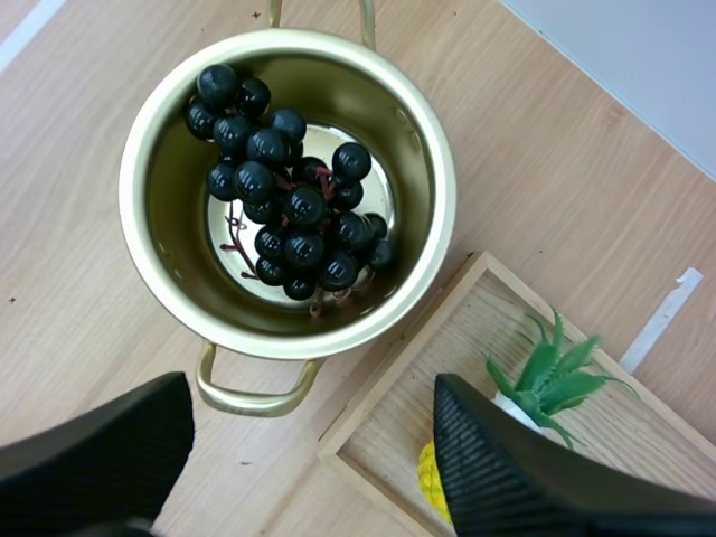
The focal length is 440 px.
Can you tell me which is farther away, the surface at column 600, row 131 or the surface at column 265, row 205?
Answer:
Of the two, the surface at column 600, row 131 and the surface at column 265, row 205, the farther is the surface at column 600, row 131.
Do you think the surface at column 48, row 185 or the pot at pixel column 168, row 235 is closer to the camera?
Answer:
Of the surface at column 48, row 185 and the pot at pixel column 168, row 235, the lower depth value goes to the pot at pixel column 168, row 235.
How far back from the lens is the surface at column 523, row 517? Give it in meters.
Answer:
The estimated depth of the surface at column 523, row 517 from the camera is 0.064 meters.
